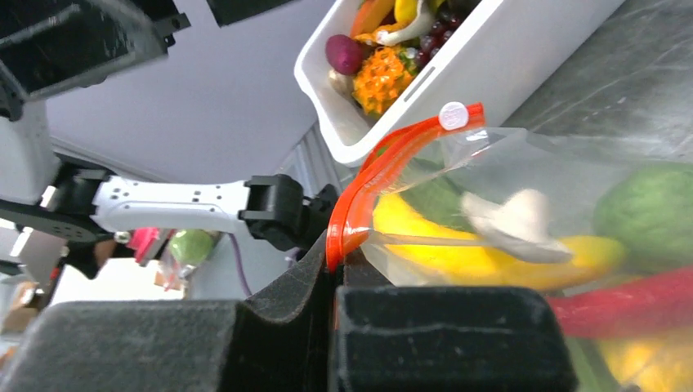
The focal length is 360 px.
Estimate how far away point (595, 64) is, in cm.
35.0
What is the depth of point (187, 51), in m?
0.597
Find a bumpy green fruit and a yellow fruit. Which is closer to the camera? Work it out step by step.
Bumpy green fruit: pixel (191, 244), depth ≈ 85.2 cm
Yellow fruit: pixel (386, 75), depth ≈ 45.1 cm
Compare the depths: 45.1 < 85.2
Closer: yellow fruit
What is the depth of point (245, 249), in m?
0.768
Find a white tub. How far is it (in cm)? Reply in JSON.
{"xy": [518, 36], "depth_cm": 30.9}
